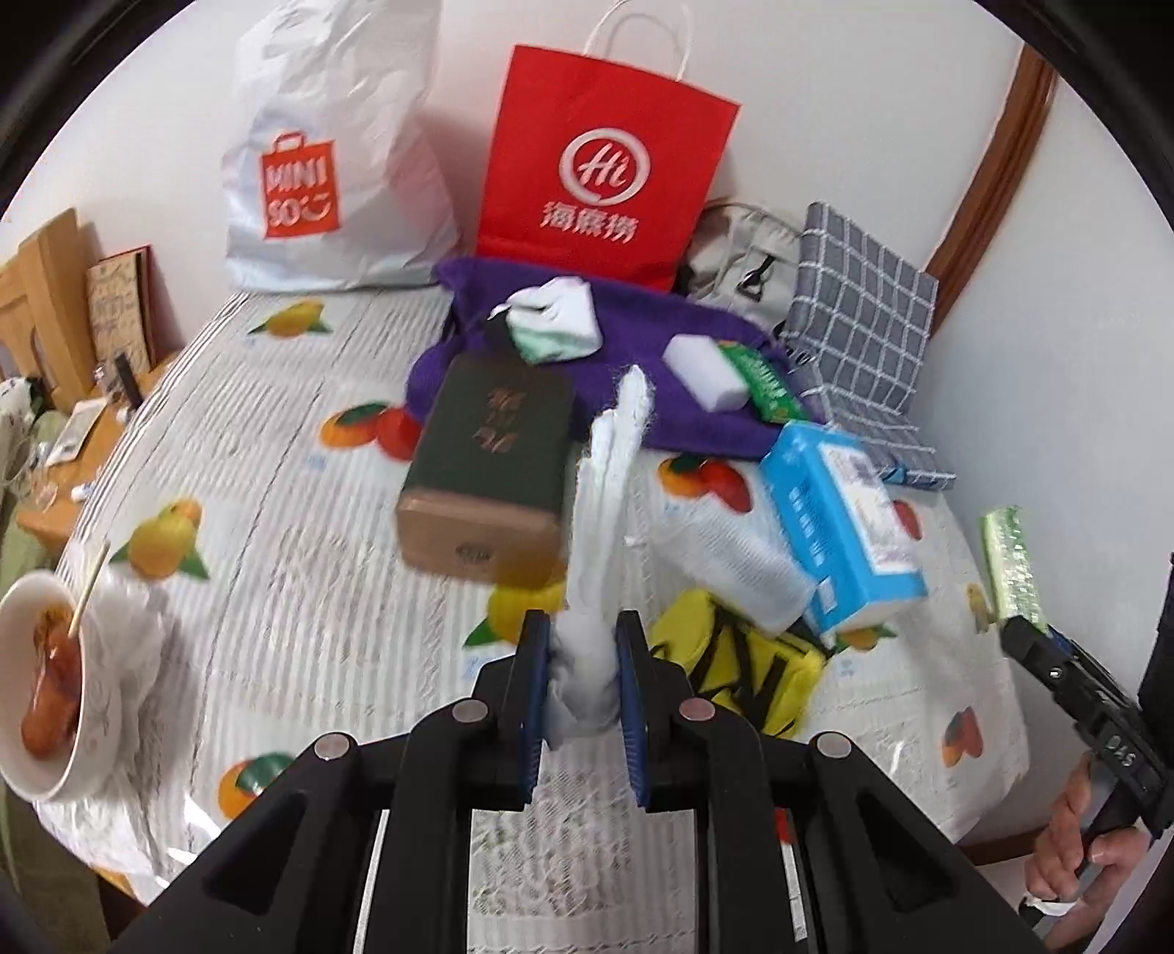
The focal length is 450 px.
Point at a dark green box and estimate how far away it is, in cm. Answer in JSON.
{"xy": [492, 456], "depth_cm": 21.7}
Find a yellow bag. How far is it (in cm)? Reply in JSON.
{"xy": [734, 661], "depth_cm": 23.0}
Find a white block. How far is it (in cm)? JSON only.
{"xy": [705, 368], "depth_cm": 38.3}
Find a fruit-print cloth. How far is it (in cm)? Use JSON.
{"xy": [294, 514], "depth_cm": 23.4}
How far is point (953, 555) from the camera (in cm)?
39.4
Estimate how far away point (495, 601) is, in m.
0.24
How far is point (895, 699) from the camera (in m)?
0.26
